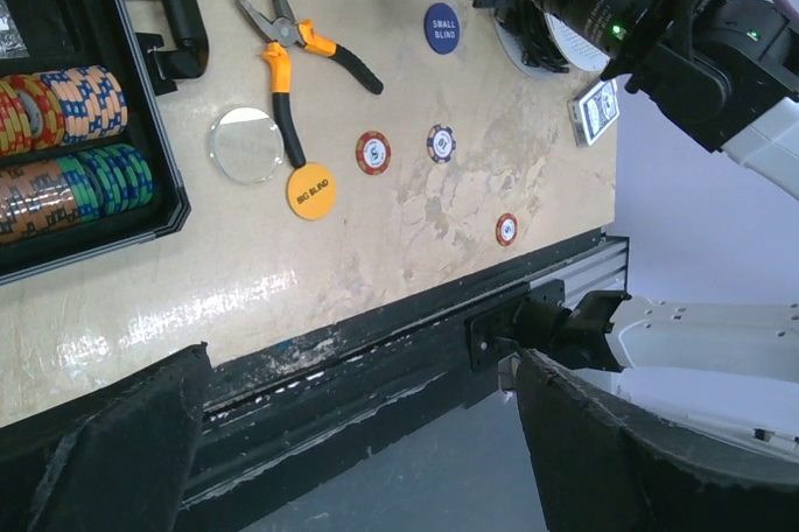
jaw tips to the black case at pixel (71, 21) forward along the gripper's pointing direction: 222 mm
the black case at pixel (71, 21) sideways distance from gripper: 177 mm to the left
